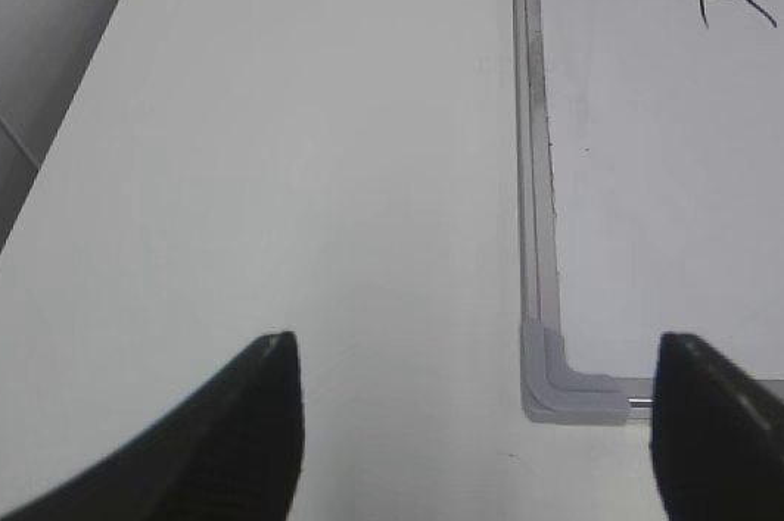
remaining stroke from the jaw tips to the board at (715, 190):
30.1 centimetres
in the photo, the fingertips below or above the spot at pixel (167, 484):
above
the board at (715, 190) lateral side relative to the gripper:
right
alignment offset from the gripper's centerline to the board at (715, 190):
15.1 centimetres to the right; 7.5 centimetres down
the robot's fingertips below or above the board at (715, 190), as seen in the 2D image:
below
